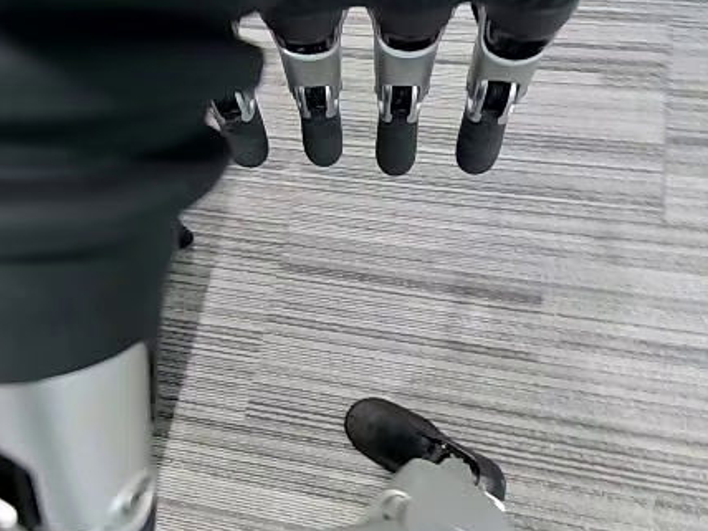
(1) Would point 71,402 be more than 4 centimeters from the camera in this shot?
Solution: yep
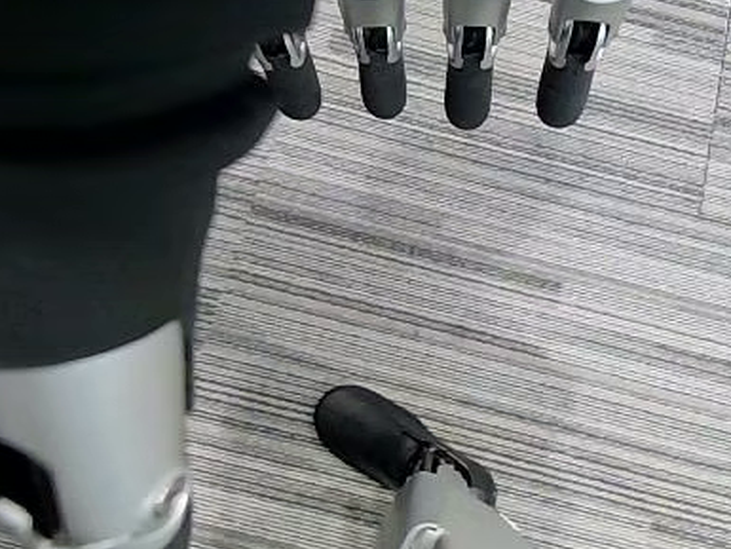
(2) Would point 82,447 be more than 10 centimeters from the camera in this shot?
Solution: nope
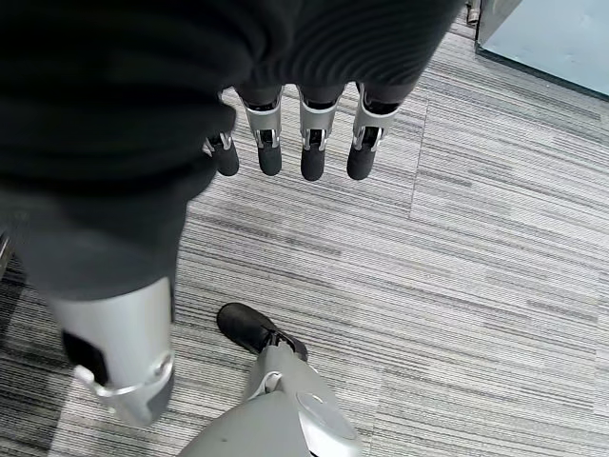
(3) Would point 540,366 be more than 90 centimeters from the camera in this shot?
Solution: nope
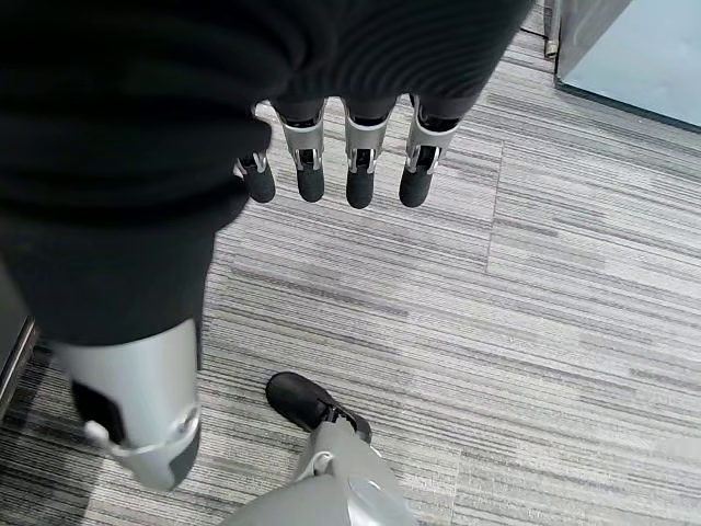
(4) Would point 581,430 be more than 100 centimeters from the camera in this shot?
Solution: nope
